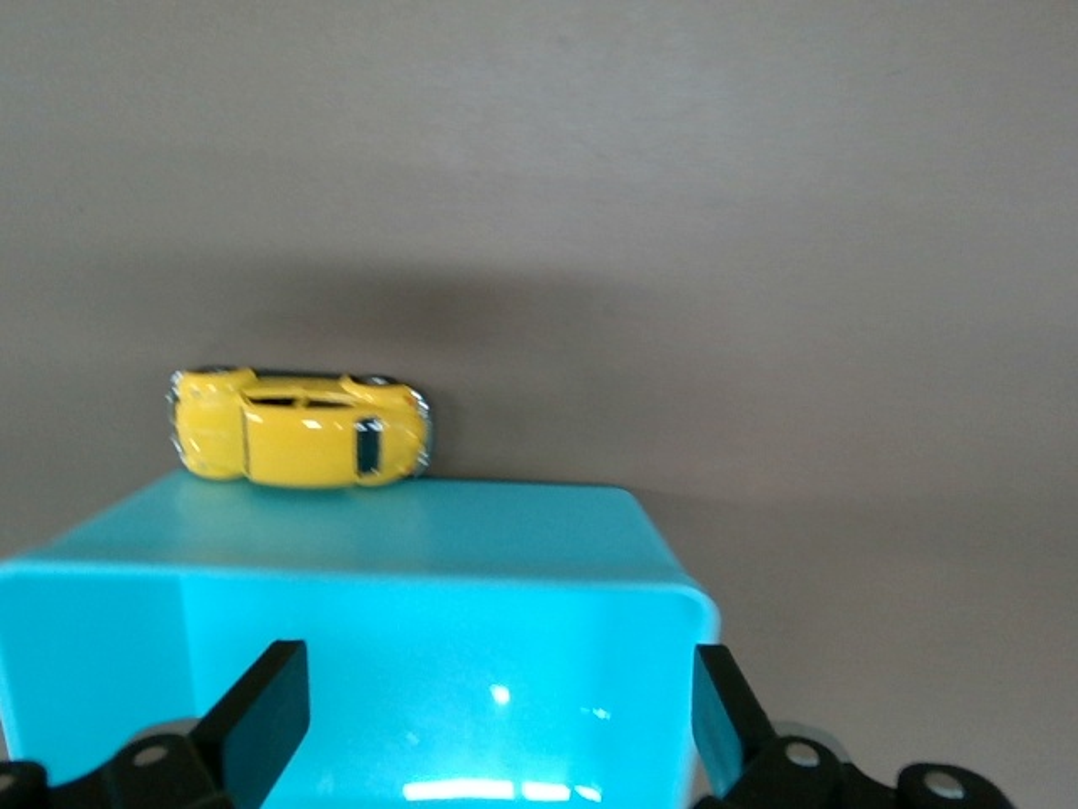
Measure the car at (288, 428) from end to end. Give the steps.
True size ≈ 10.7 cm
Edges: (172, 421), (429, 438)
Size in pixels = √((429 - 172)² + (438 - 421)²) = 258 px
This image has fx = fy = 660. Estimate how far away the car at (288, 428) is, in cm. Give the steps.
Depth = focal length · true size / size in pixels = 660 · 10.7 / 258 = 27.4 cm
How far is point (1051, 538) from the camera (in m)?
0.337
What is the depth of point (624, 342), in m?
0.293
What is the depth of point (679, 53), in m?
0.258
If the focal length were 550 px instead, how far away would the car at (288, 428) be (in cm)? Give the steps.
Depth = focal length · true size / size in pixels = 550 · 10.7 / 258 = 22.8 cm
